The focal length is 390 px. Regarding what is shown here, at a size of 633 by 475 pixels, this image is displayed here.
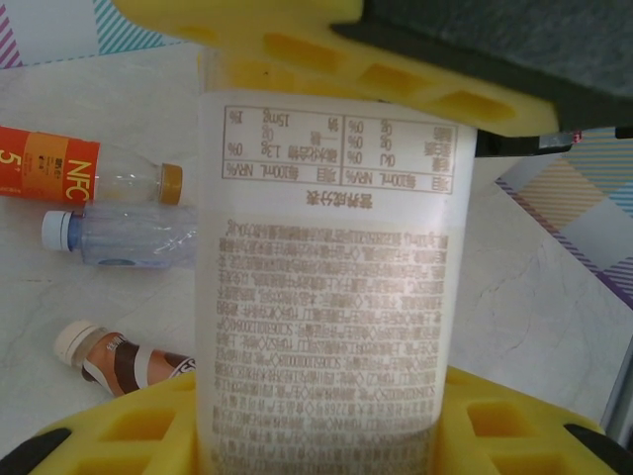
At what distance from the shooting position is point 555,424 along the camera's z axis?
63mm

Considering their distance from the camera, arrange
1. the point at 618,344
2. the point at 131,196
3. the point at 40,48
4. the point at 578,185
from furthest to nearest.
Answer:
1. the point at 578,185
2. the point at 618,344
3. the point at 40,48
4. the point at 131,196

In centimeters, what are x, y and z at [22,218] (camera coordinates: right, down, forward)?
(-25.4, -1.8, 33.8)

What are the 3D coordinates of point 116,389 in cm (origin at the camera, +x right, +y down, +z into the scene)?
(-13.2, 10.2, 26.2)

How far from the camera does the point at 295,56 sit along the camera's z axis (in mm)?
44

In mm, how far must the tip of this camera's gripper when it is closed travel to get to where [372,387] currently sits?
39

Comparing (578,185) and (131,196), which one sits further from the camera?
(578,185)

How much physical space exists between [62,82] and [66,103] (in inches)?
1.36

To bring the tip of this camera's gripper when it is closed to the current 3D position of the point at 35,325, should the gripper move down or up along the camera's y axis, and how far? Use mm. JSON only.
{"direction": "down", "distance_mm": 31}

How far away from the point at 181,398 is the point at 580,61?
0.08m

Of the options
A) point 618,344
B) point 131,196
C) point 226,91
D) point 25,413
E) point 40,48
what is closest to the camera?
point 226,91

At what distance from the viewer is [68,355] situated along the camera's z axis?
27.0cm

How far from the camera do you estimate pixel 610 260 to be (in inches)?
23.04

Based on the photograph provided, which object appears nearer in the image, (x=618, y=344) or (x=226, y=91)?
(x=226, y=91)

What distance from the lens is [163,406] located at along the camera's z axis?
0.07m

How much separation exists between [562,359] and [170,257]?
0.45 m

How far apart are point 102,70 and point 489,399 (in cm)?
54.1

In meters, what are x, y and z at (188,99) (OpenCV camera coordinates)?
(-0.155, -0.176, 0.488)

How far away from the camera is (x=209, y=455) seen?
58mm

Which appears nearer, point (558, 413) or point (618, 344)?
point (558, 413)

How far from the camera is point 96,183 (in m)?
0.33

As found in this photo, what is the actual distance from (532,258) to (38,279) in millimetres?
578

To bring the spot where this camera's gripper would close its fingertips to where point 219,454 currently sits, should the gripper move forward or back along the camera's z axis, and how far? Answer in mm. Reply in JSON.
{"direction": "back", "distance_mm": 35}

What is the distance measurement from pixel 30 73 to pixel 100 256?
0.27m

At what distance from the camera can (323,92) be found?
0.176ft

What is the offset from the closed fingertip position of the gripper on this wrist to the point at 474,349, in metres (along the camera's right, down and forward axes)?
(0.177, 0.085, 0.327)

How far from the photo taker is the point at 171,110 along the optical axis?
1.537ft
